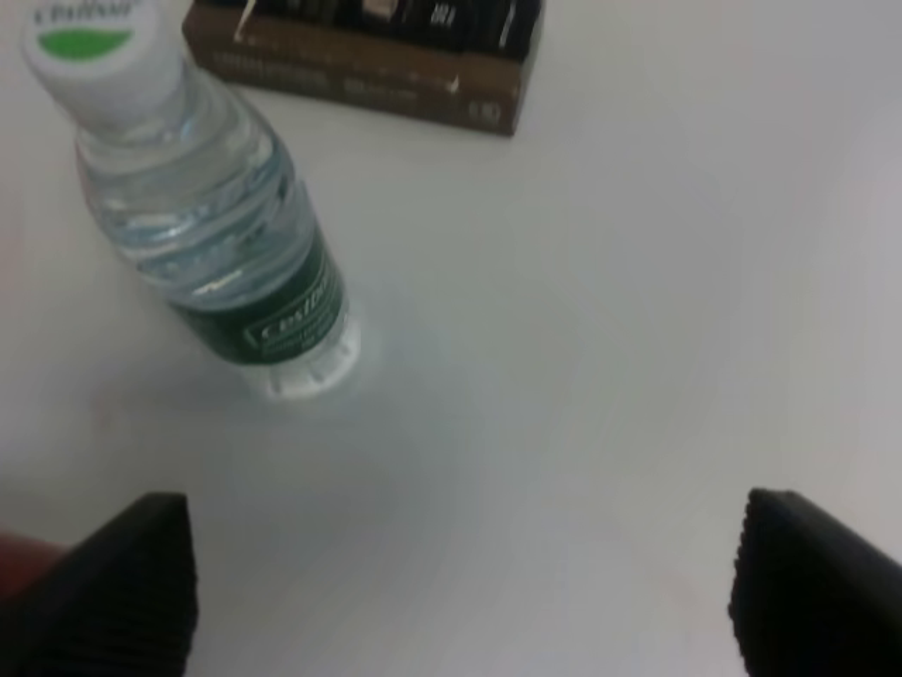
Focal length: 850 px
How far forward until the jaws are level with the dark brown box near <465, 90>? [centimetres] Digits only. 27.3
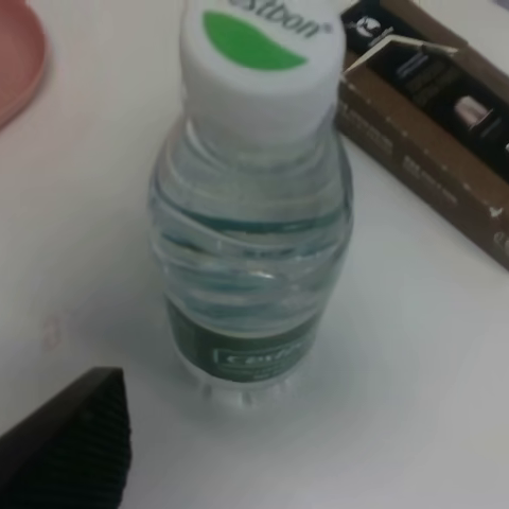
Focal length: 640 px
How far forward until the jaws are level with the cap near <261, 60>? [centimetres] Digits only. 2.7
